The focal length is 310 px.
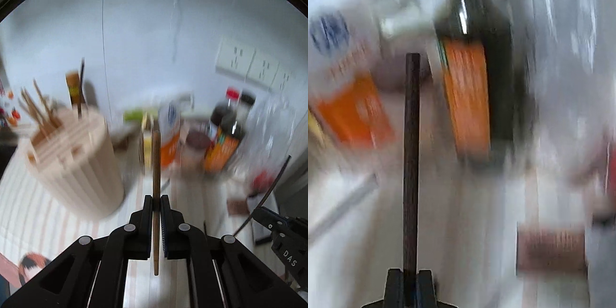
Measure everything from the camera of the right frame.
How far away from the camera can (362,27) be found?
29.0 centimetres

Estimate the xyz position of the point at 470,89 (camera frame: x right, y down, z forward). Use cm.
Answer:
(0.8, -5.5, 25.8)

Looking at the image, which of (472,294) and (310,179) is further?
(310,179)

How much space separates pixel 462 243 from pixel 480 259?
0.02m

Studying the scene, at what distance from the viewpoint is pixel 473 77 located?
248 millimetres

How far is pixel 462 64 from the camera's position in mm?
243

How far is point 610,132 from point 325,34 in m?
0.27

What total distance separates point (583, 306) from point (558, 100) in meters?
0.17

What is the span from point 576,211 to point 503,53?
0.15m

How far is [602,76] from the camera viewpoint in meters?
0.22

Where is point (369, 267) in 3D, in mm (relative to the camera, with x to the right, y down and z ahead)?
(-80, 98, 246)

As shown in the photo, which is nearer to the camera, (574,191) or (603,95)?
(603,95)

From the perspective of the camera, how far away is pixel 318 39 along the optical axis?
0.839 ft

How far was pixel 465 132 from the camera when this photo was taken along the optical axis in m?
0.29

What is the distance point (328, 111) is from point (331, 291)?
0.18 metres

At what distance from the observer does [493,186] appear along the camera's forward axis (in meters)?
0.29

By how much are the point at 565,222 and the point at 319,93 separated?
0.859 ft

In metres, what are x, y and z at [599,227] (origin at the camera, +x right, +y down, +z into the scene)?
(0.127, 0.061, 0.255)

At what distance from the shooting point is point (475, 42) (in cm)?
22.8

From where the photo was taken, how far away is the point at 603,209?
0.26 meters
